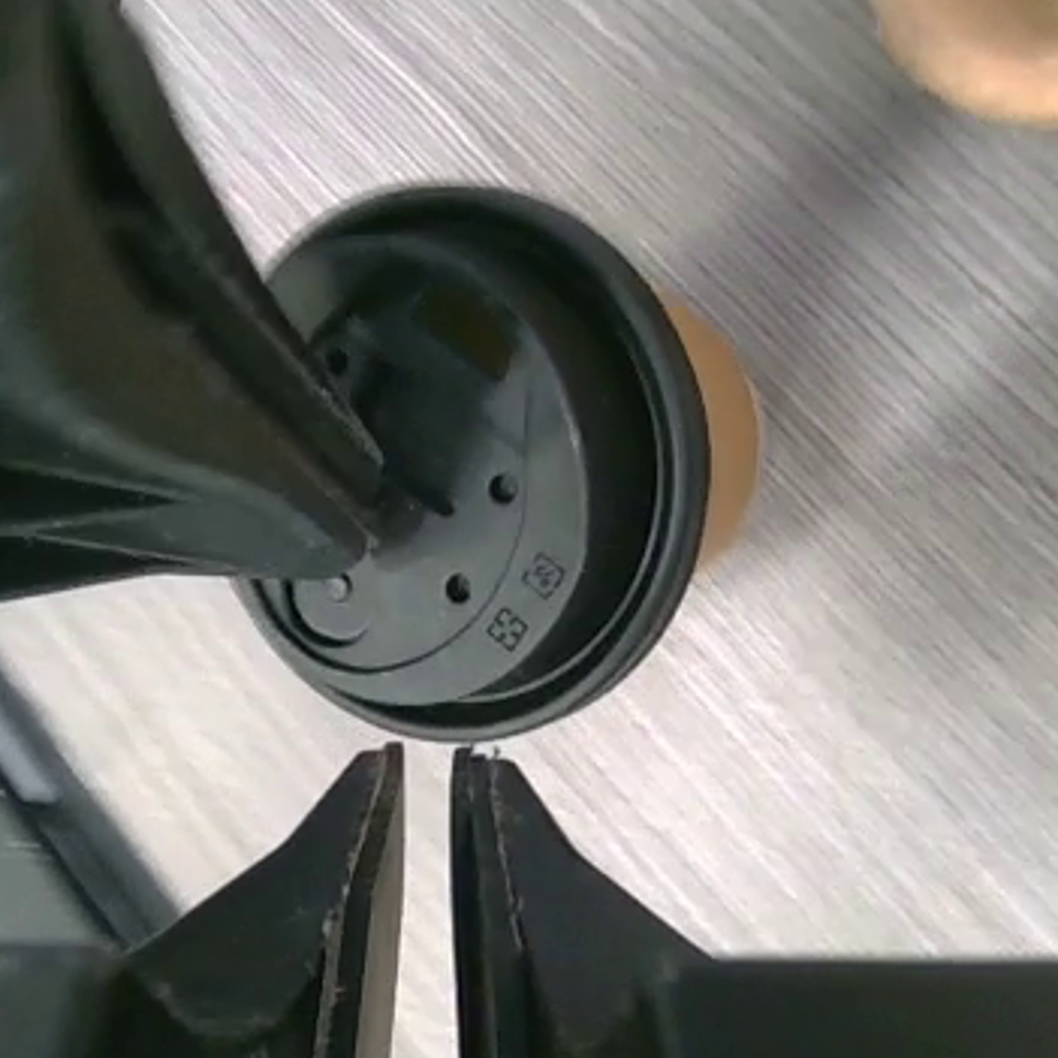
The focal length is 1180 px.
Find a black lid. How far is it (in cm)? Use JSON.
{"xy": [501, 351], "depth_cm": 16.7}
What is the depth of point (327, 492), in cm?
15.5
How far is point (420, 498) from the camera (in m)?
0.180
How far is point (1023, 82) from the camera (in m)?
0.176
